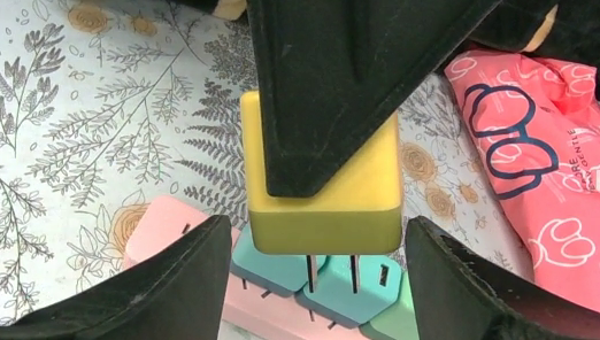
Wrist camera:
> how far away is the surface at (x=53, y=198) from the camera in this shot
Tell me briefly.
Around 286 millimeters.
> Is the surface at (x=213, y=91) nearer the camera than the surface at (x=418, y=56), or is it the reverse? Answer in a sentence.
The surface at (x=418, y=56) is the nearer one.
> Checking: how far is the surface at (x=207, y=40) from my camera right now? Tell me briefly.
Depth: 404 millimeters.
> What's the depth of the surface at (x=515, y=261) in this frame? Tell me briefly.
Around 413 millimeters.
